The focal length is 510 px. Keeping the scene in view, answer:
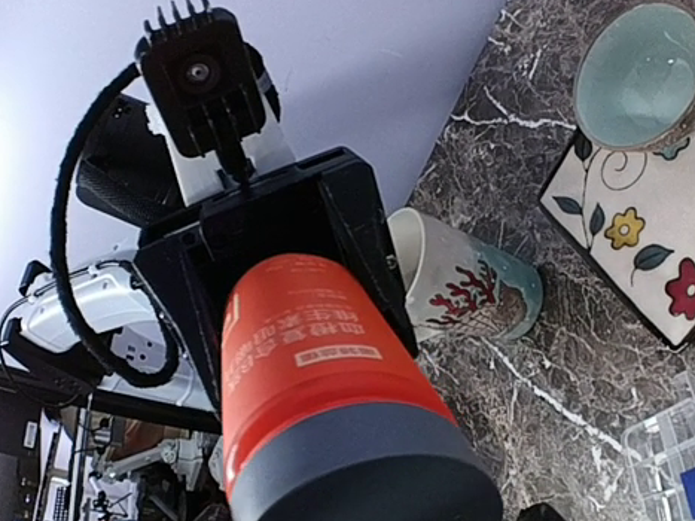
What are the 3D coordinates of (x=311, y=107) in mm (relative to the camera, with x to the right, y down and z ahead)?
(-49, -206, 669)

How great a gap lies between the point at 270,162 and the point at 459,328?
25.4 centimetres

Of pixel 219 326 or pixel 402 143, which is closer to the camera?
pixel 219 326

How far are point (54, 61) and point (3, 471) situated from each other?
456.9 cm

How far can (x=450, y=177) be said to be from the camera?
2.053ft

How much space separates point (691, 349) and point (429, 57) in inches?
20.82

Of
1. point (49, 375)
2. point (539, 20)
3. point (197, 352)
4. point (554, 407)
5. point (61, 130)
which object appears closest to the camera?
point (197, 352)

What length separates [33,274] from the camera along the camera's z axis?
428mm

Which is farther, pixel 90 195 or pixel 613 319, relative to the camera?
pixel 613 319

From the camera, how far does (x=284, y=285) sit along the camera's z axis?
14.4 centimetres

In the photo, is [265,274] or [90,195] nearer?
[265,274]

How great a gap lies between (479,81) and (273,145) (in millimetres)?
492

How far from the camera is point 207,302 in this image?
0.170m

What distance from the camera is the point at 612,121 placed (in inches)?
12.84

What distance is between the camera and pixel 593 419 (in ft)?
1.120

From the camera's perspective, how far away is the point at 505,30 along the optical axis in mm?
587

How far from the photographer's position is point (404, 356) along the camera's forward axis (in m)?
0.111

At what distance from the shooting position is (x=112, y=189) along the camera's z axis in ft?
0.851

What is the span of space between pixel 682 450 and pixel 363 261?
0.811 feet

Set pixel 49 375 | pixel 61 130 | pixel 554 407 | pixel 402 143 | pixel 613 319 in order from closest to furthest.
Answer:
pixel 613 319, pixel 554 407, pixel 49 375, pixel 61 130, pixel 402 143

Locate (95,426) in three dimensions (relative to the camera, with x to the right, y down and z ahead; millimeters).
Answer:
(-550, 354, 977)

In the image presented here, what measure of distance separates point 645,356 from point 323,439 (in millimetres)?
321

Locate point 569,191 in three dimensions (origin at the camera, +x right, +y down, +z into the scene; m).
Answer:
(0.192, -0.061, 0.412)
